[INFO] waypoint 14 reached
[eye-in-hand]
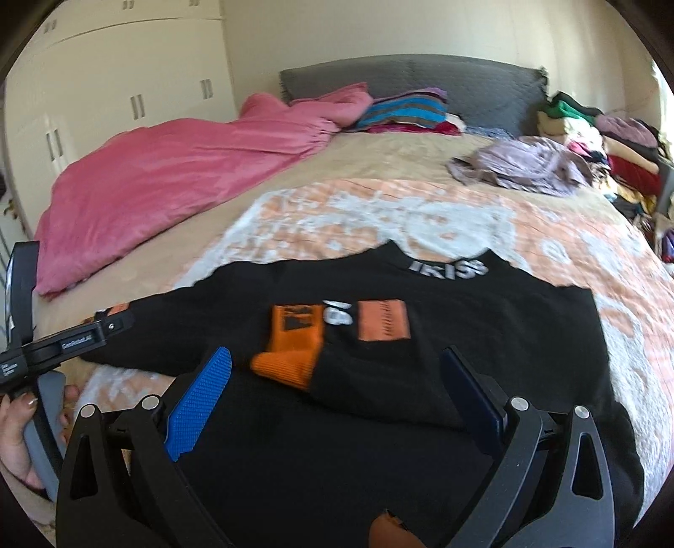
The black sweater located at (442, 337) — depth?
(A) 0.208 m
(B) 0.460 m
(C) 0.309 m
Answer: (A) 0.208 m
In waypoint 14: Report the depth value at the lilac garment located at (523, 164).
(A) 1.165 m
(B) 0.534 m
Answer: (B) 0.534 m
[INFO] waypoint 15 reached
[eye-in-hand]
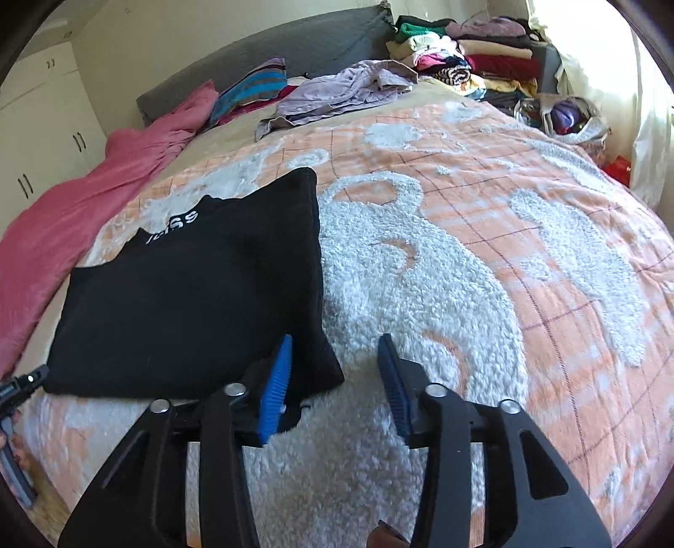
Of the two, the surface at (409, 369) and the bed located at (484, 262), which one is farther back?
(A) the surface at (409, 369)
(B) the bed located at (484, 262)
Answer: (B) the bed located at (484, 262)
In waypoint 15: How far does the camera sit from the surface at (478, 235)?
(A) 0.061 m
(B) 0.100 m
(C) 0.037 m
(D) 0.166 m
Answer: (D) 0.166 m
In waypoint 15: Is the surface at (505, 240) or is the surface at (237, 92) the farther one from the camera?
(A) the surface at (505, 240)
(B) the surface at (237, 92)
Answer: (B) the surface at (237, 92)
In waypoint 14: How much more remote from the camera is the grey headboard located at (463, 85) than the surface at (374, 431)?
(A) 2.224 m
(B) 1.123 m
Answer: (B) 1.123 m
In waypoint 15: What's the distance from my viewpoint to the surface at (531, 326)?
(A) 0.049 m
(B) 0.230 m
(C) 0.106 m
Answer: (C) 0.106 m
